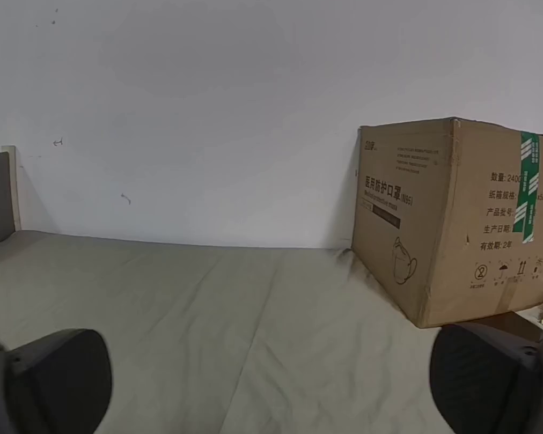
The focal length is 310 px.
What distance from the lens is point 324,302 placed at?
0.786 meters

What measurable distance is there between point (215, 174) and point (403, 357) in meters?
0.885

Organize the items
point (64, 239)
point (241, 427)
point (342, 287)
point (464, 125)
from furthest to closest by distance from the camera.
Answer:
point (64, 239)
point (342, 287)
point (464, 125)
point (241, 427)

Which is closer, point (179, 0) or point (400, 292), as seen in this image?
point (400, 292)

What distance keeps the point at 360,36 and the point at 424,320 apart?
1.041m

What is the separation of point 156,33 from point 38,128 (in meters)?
0.662

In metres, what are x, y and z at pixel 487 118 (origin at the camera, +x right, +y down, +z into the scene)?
(1.027, -0.436, 1.155)

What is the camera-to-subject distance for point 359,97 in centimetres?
110.2

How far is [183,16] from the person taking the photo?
3.203 feet

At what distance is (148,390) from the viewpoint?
17.37 inches

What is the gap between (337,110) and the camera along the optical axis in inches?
43.75

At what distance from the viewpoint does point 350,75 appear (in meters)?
1.078

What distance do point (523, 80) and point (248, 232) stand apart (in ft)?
5.229

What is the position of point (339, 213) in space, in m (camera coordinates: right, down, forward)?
(0.274, -0.010, 1.213)

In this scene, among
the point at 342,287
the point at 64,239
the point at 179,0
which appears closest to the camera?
the point at 342,287

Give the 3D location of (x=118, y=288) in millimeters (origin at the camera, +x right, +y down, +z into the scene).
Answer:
(-420, 206, 768)

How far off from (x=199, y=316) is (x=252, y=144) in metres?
0.677

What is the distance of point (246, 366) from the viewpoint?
0.535m

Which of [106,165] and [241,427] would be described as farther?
[106,165]

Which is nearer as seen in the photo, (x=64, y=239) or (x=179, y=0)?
(x=179, y=0)

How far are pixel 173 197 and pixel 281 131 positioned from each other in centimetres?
49.0

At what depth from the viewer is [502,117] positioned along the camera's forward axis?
115.8 centimetres

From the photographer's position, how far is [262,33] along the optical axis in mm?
1017
